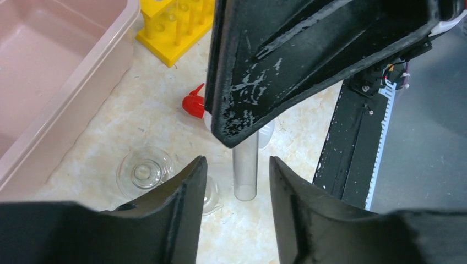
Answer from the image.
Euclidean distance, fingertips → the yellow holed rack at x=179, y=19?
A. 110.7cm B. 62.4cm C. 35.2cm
C. 35.2cm
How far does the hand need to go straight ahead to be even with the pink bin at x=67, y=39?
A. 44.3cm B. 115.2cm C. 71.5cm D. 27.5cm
D. 27.5cm
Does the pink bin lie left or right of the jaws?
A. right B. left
B. left
